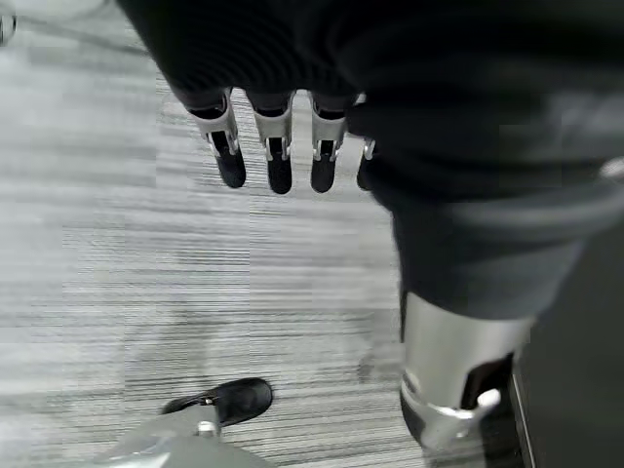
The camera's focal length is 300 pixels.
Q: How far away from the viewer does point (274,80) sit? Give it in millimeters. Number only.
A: 67
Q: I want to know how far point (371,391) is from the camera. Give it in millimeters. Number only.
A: 611
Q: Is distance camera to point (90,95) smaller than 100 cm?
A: Yes.
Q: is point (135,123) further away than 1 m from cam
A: No.
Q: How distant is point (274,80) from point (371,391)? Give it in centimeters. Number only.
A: 63.9
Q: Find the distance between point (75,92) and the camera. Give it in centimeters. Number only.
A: 66.3
